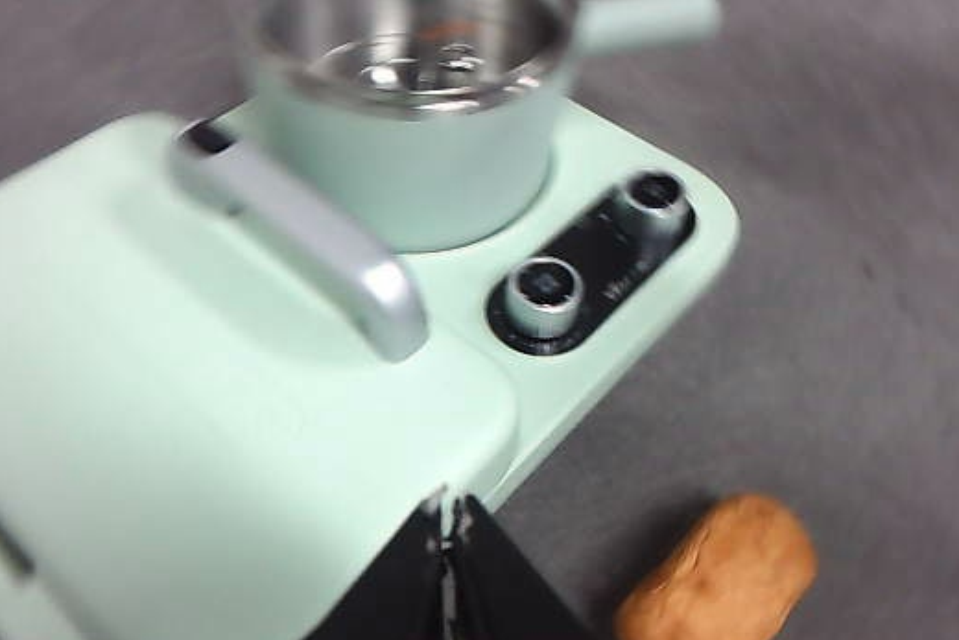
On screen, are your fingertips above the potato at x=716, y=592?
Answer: yes
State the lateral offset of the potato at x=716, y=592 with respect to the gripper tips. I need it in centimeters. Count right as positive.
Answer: 10.3
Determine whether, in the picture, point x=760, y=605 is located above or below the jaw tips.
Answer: below
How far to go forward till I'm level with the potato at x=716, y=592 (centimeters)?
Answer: 16.4
